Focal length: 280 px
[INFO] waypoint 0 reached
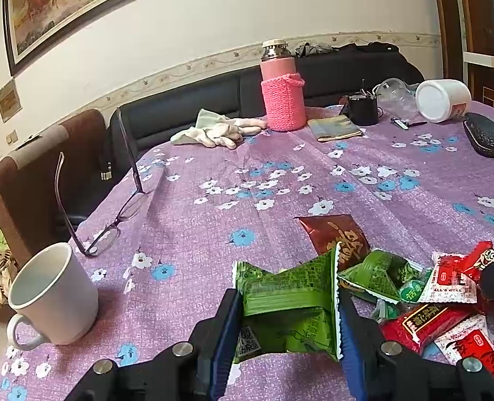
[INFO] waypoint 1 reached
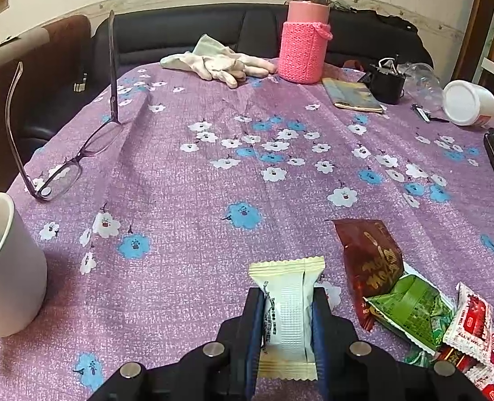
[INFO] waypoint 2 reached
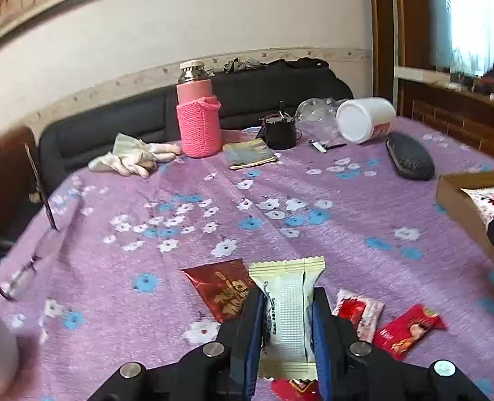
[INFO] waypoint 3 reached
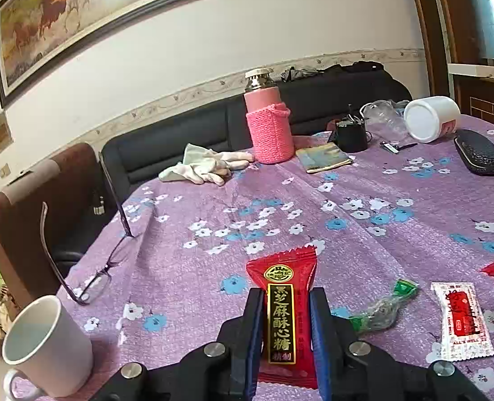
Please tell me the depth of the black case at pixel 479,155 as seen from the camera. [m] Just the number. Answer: 0.282
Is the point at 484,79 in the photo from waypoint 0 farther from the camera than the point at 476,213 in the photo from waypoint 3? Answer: yes
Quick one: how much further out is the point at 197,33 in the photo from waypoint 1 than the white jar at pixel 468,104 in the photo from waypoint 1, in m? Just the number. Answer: 0.827
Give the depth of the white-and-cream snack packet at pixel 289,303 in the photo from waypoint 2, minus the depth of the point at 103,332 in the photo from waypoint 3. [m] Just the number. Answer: -0.133
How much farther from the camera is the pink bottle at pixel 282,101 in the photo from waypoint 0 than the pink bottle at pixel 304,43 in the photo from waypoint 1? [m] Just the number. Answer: 0.113
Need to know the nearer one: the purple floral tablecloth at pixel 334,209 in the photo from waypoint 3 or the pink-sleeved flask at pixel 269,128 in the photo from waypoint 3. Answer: purple floral tablecloth
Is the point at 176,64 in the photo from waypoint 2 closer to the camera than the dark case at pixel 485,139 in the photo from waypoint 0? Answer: no
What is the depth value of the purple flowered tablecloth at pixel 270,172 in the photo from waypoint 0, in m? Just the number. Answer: 0.387
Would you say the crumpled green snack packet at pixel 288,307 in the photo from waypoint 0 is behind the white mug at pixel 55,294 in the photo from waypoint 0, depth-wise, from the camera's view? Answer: no
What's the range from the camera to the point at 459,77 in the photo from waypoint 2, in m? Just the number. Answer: 0.968
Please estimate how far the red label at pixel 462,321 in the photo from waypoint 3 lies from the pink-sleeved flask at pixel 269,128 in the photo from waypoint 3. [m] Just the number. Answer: 0.446
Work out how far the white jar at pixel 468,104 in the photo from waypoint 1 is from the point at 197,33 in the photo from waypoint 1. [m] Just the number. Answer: 1.232
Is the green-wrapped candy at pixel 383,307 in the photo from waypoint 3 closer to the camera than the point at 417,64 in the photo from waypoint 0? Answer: yes
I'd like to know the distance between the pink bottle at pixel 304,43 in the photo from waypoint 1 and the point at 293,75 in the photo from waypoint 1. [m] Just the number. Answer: 0.060
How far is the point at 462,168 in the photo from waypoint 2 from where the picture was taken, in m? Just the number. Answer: 0.362
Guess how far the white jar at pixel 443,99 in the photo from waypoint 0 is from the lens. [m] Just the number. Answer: 0.390
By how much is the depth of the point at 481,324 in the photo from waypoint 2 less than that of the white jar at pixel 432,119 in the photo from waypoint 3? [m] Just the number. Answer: 0.264
